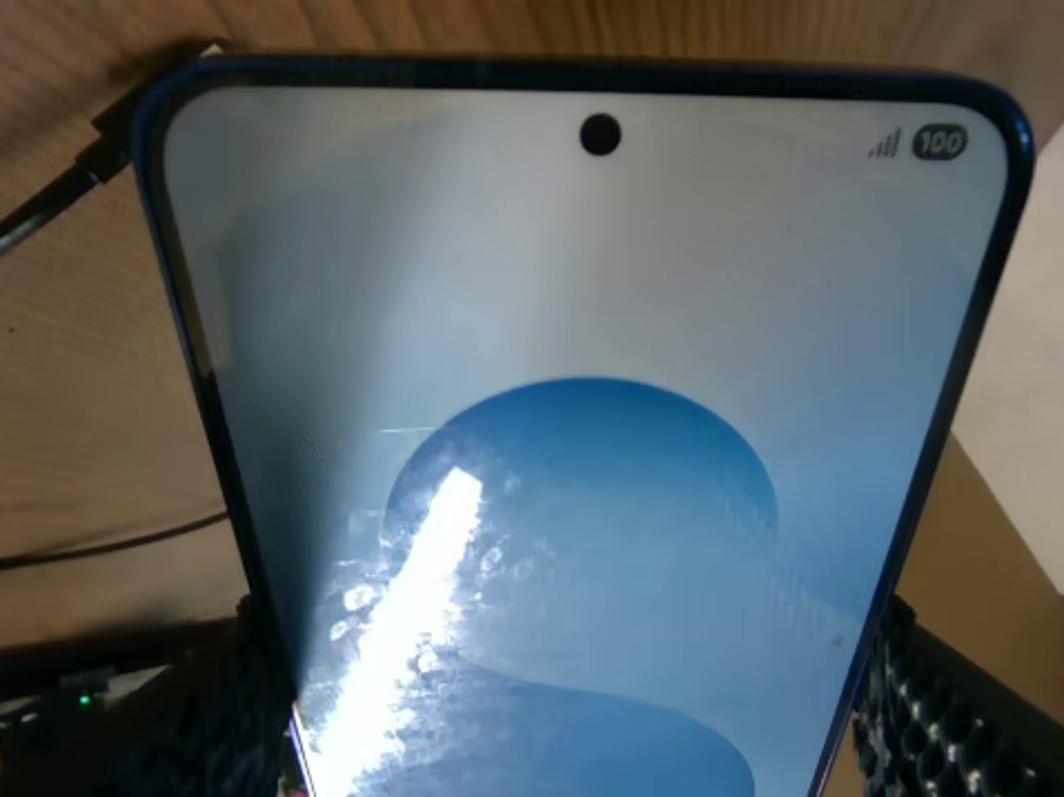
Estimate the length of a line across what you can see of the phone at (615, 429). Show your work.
True span ≈ 7.4 cm
Endpoints: (208, 427), (947, 432)
Apparent span = sqrt((947 - 208)^2 + (432 - 427)^2) = 739 px
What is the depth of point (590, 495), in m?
0.07
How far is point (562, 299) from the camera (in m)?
0.07
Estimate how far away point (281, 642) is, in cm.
8.5
